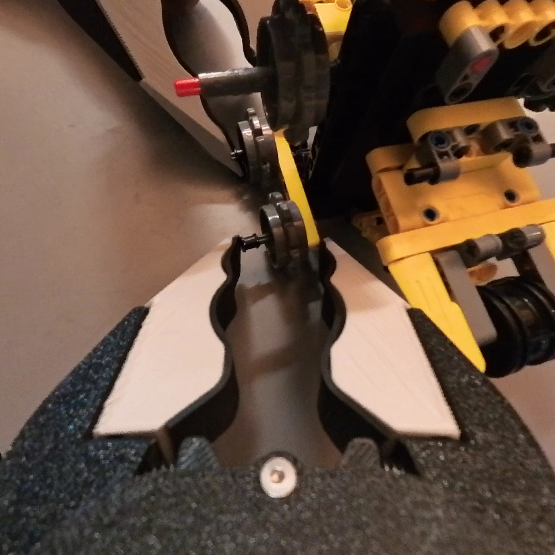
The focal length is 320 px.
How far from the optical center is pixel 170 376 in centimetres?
7.4

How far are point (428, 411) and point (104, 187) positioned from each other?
0.18 metres

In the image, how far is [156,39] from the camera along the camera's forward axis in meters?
0.14

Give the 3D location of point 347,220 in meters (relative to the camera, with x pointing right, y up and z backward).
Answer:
(0.040, 0.033, -0.182)

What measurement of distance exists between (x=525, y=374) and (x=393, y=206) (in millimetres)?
133

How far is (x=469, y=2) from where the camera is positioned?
0.08 m

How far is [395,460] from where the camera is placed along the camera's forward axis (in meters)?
0.07

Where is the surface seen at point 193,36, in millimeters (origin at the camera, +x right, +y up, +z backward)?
(-55, 161, -214)

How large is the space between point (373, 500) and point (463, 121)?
0.342 ft

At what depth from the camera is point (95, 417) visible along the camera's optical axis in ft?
0.22

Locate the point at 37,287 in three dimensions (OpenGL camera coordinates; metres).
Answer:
(-0.115, -0.004, -0.159)

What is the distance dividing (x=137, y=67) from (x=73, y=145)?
66 millimetres

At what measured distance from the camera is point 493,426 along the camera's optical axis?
0.207 feet

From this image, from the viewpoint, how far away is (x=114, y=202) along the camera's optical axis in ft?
0.57

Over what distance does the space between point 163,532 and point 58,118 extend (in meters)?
0.22

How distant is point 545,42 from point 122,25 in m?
0.15

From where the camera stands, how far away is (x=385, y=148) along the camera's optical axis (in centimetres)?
10.8

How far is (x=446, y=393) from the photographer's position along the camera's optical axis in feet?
0.23
